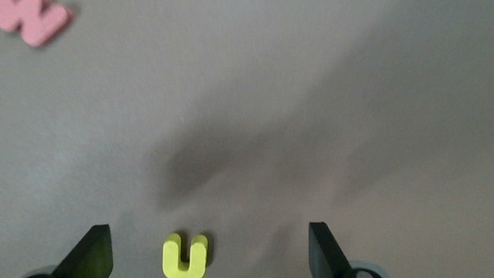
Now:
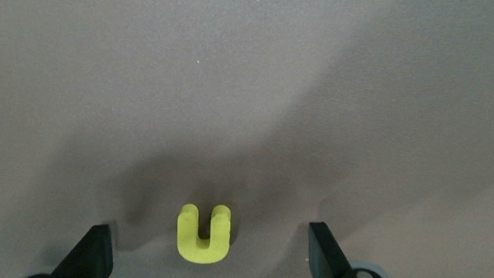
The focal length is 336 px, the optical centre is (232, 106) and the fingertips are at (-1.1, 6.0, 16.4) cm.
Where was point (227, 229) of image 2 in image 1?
[204, 254]
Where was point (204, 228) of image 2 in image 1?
[185, 253]
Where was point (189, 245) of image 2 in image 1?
[172, 268]
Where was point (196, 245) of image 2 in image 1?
[178, 267]
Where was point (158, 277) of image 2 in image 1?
out of view
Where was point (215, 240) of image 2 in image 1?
[194, 263]
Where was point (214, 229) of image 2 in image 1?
[193, 255]
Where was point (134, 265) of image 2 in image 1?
out of view
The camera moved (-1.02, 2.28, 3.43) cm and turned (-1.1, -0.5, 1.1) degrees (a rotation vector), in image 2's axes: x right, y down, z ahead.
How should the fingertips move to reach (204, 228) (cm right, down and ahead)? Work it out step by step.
In image 1: (185, 253)
Lens distortion: small
Corrected for the turn = (185, 253) rotated by (1.1, 0.5, -1.1) degrees = (191, 246)
Parallax in y = 246 - 228 = 18 px
Pixels from centre = 246 - 106 = 140 px
Depth = (focal length * move down - pixels from centre * move ahead) / parallax = (336 * 2.28 - 140 * 3.43) / 18 = (766.08 - 480.2) / 18 = 285.88 / 18 = 15.9 cm
Right of the camera = (x - centre x) * depth / focal length = (204 - 232) * 15.9 / 336 = -1.3 cm
Down from the camera = (y - centre y) * depth / focal length = (228 - 106) * 15.9 / 336 = 5.8 cm
Offset = (right, down, depth) - fingertips = (-1.3, 5.8, 15.9) - (-1.1, 6.0, 16.4) = (-0.2, -0.2, -0.5) cm
Would the fingertips close on that exact spot? yes
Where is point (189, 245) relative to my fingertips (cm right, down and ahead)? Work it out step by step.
In image 1: (172, 268)
Lens distortion: small
Corrected for the turn = (172, 268) rotated by (1.1, 0.5, -1.1) degrees = (179, 261)
Parallax in y = 261 - 245 = 16 px
Pixels from centre = 261 - 106 = 155 px
Depth = (focal length * move down - pixels from centre * move ahead) / parallax = (336 * 2.28 - 155 * 3.43) / 16 = (766.08 - 531.65) / 16 = 234.43 / 16 = 14.7 cm
Right of the camera = (x - centre x) * depth / focal length = (189 - 232) * 14.7 / 336 = -1.9 cm
Down from the camera = (y - centre y) * depth / focal length = (245 - 106) * 14.7 / 336 = 6.1 cm
Offset = (right, down, depth) - fingertips = (-1.9, 6.1, 14.7) - (-1.1, 6.0, 16.4) = (-0.8, 0.1, -1.7) cm
Would the fingertips close on that exact spot? yes
